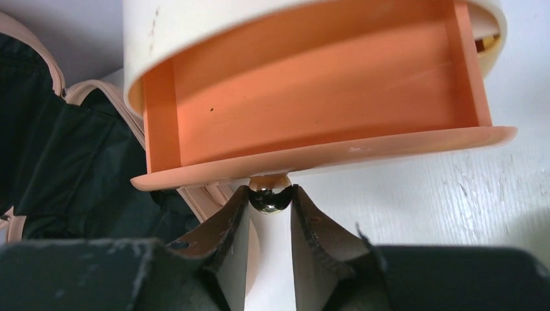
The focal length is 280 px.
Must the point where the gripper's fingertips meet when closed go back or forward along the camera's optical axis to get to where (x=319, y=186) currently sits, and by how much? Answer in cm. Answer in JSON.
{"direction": "forward", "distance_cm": 20.0}

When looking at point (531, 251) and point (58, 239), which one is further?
point (58, 239)

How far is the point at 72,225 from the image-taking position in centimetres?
56.9

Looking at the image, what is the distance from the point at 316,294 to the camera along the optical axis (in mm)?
68

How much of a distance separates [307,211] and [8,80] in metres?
0.492

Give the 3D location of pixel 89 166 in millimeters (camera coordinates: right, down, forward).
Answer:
(-348, 16, 520)

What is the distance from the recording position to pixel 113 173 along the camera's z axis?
1.712 feet

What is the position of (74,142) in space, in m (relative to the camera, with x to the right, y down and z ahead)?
(-0.341, -0.027, 0.471)

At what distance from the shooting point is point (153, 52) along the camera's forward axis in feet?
0.393

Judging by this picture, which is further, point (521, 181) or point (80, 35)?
point (80, 35)

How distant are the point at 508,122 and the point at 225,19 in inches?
11.46

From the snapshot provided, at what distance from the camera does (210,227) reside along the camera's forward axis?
0.296 ft

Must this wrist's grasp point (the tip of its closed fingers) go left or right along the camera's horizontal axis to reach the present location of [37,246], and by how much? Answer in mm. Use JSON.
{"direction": "left", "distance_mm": 28}

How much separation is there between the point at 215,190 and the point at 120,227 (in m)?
0.301

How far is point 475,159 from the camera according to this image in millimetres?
275

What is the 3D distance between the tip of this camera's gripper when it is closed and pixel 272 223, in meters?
0.240

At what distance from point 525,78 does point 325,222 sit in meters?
0.289

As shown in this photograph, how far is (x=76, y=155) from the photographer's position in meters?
0.489

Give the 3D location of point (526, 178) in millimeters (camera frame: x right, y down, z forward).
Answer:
(233, 19, 257)

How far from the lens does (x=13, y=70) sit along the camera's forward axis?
0.384 m

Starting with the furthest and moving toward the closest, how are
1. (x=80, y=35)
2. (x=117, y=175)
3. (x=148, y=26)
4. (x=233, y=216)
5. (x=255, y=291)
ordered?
1. (x=117, y=175)
2. (x=80, y=35)
3. (x=255, y=291)
4. (x=148, y=26)
5. (x=233, y=216)

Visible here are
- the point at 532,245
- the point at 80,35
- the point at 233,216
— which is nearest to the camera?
the point at 233,216

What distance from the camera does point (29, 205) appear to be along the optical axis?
500mm

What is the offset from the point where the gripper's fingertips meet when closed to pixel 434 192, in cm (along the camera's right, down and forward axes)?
(16.7, 1.8, 14.1)

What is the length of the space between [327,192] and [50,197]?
0.513 metres

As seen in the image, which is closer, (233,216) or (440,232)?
(233,216)

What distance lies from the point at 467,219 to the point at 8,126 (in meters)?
0.626
